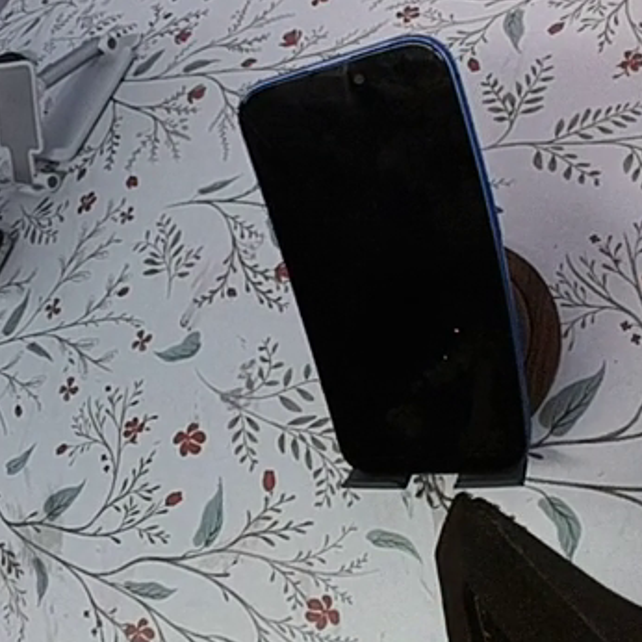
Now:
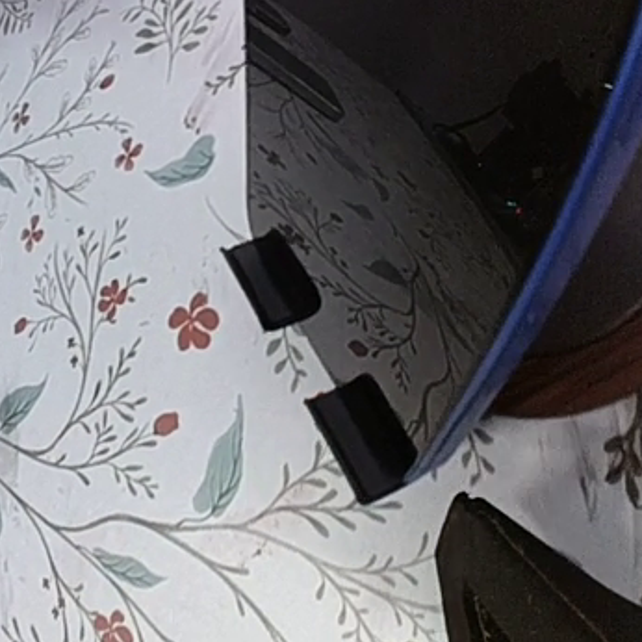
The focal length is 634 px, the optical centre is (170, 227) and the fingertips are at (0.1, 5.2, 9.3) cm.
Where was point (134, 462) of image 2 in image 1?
[153, 524]
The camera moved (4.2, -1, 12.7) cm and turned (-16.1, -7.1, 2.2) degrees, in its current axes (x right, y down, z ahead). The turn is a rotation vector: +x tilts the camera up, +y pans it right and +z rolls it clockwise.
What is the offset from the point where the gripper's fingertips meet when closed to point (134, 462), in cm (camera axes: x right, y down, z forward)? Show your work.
Same point in image 1: (153, 524)
Lens distortion: too large to triangulate
Estimated depth ≈ 17.3 cm
Right of the camera ≈ -1.0 cm
Down from the camera ≈ 6.8 cm
Offset = (right, down, depth) − fingertips = (-1.0, 6.8, 17.3) − (0.1, 5.2, 9.3) = (-1.1, 1.6, 8.0) cm
Between the fingers? no
